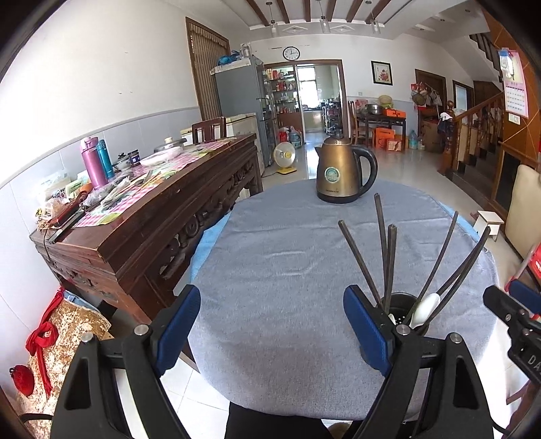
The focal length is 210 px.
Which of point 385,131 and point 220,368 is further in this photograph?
point 385,131

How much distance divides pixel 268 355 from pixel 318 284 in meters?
0.176

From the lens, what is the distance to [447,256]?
37.9cm

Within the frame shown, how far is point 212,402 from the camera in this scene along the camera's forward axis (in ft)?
2.070

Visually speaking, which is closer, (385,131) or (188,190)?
(188,190)

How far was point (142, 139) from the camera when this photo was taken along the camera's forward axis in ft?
4.514

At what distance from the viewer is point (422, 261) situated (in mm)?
392

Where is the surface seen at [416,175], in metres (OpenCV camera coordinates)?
(2.124, -0.823, 2.377)

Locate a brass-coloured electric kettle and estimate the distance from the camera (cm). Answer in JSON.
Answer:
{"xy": [342, 172], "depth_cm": 61.4}

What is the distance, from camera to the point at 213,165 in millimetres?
633

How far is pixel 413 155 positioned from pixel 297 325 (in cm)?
433.4

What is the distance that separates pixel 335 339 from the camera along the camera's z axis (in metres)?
0.296

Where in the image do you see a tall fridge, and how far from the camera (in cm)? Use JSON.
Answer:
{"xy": [240, 101], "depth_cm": 259.8}

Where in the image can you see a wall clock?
[291,53]

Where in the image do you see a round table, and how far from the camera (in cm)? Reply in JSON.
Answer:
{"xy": [287, 270], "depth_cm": 44.7}

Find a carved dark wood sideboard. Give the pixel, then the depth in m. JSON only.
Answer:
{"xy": [162, 216], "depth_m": 0.423}

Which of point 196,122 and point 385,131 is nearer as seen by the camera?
point 196,122

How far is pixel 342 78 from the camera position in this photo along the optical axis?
11.235 feet

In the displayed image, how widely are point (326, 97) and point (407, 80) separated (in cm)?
210.8

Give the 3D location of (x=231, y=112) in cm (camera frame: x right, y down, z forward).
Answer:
(-58.0, -179.5, 270.8)

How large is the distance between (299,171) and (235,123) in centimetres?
129.2

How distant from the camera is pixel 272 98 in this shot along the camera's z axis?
349.4 cm
